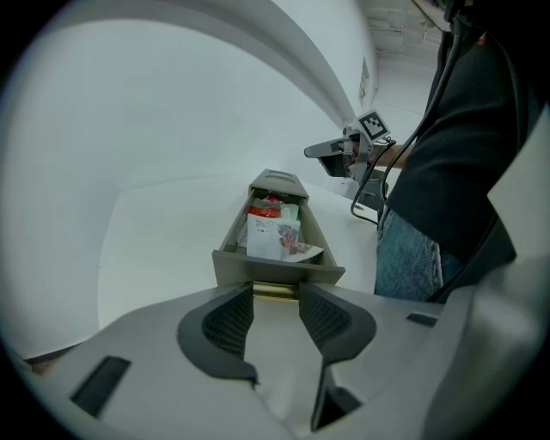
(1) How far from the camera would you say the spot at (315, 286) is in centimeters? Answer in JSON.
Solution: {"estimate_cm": 9.6}
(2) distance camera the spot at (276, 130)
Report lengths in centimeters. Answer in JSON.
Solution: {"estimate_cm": 62.5}
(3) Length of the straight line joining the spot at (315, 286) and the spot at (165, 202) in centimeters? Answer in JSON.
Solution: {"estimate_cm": 35.0}
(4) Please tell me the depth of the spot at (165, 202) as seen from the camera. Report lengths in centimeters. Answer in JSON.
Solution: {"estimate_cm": 25.6}
